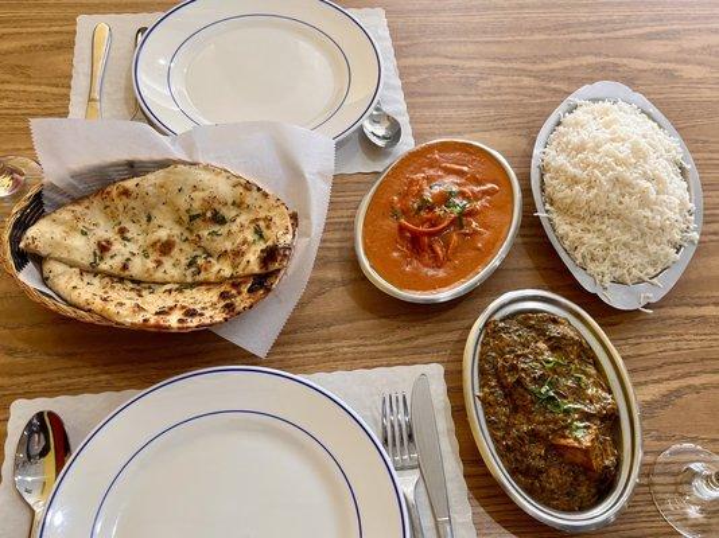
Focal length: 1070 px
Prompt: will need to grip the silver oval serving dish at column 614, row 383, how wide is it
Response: ~13.9 centimeters

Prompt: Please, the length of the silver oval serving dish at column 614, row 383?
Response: ~21.2 centimeters

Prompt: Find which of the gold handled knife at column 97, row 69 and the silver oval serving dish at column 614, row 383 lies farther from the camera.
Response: The gold handled knife

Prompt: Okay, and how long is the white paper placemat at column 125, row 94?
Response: ~34.8 centimeters

